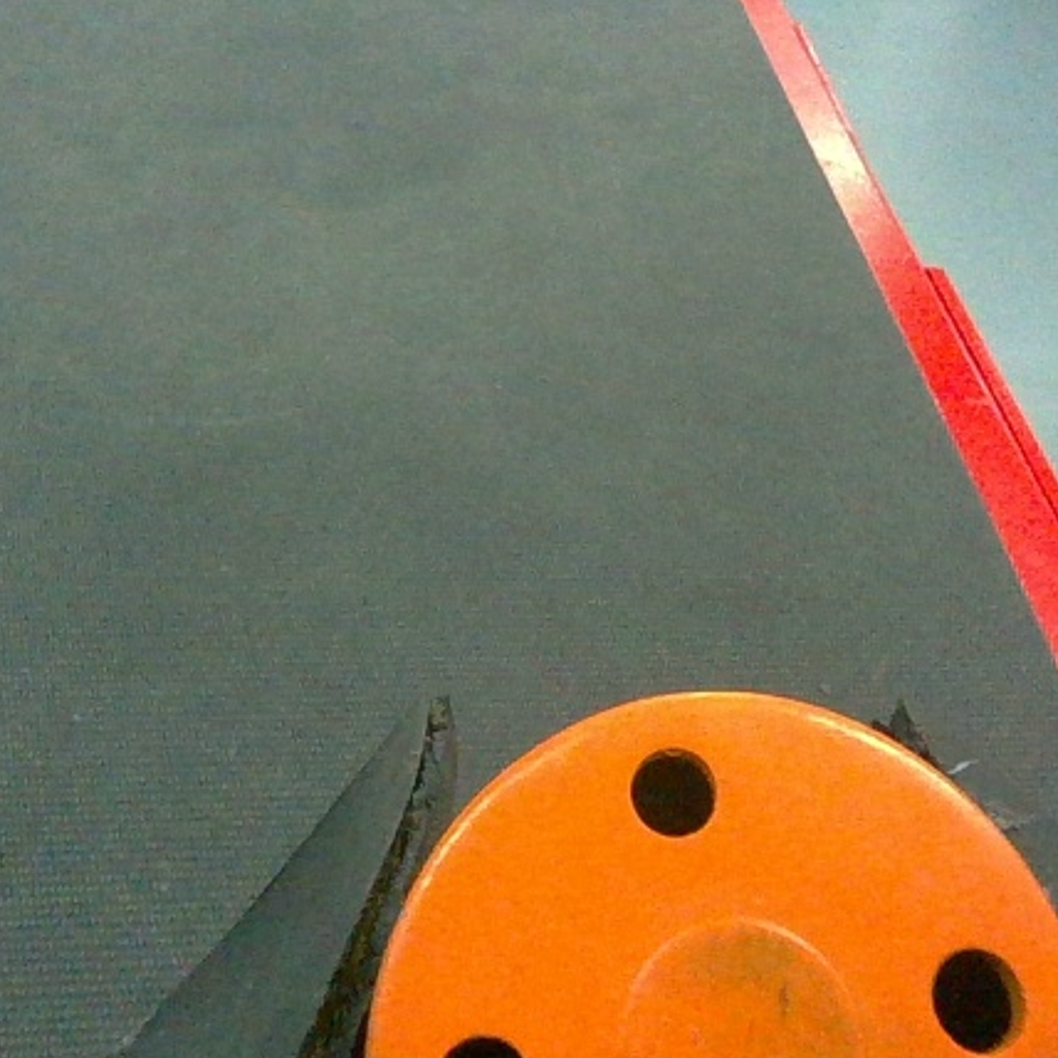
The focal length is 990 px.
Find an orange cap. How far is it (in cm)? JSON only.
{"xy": [735, 903], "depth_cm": 6.5}
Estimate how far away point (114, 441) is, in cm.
32.8
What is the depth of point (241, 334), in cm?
37.2
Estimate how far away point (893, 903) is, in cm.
6.5
